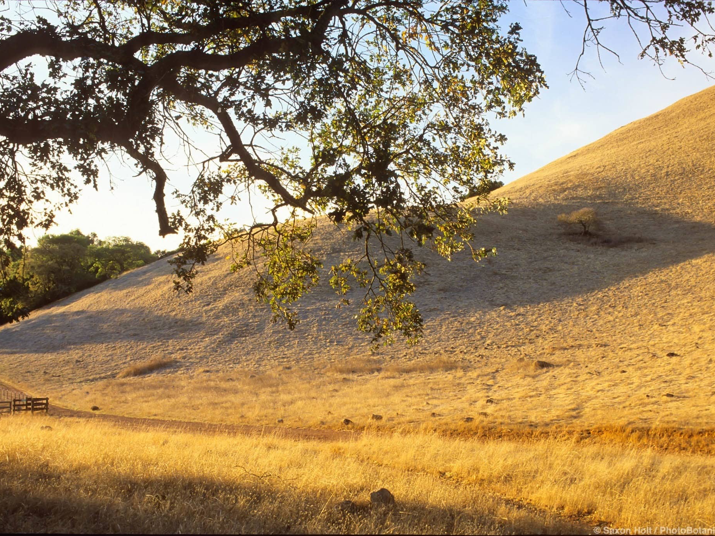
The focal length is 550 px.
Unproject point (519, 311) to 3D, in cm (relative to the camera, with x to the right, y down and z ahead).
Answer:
(1077, 289, 3659)

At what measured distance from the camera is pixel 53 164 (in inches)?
334

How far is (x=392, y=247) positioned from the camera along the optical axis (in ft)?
135

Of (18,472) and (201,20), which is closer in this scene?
(18,472)

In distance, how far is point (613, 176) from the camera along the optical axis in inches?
2359

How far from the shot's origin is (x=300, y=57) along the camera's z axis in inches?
310

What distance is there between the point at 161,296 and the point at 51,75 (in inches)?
1698

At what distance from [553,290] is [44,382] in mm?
33931

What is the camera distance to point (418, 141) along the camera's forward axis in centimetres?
893

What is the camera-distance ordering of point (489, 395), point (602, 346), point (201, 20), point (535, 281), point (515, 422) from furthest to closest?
point (535, 281), point (602, 346), point (489, 395), point (515, 422), point (201, 20)

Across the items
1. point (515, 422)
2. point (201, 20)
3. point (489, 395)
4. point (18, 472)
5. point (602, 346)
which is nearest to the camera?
point (18, 472)

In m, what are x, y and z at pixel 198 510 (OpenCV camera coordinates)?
(-1.79, 2.73, 6.09)

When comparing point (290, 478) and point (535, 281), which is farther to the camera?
point (535, 281)

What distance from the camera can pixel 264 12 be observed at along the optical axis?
27.8ft

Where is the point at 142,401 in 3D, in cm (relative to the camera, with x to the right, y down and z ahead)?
(-1023, 635, 2568)

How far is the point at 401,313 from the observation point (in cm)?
983

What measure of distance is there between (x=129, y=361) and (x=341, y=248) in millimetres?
19570

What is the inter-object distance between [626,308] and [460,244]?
2761 cm

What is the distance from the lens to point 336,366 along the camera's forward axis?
2998 centimetres

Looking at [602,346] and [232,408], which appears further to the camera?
[602,346]

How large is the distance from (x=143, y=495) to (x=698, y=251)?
43.3 m

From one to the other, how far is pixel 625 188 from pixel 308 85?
55662 mm

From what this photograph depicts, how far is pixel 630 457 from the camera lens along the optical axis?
35.9 feet
